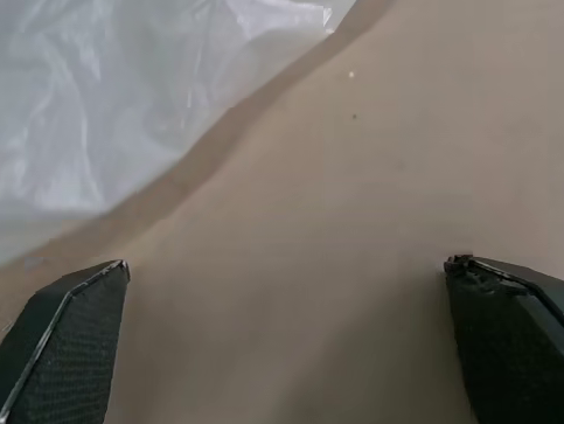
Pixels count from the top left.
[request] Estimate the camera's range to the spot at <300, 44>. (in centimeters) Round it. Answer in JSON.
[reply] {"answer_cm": 12}
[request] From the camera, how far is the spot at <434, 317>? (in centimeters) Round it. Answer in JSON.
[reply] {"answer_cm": 11}
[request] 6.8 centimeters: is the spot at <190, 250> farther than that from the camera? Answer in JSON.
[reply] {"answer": true}
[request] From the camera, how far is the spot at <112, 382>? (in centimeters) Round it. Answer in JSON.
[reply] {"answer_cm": 8}
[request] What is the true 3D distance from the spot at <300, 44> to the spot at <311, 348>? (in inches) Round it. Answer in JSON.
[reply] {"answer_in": 3}
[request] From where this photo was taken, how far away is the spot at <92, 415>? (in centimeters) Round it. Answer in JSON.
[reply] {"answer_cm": 7}
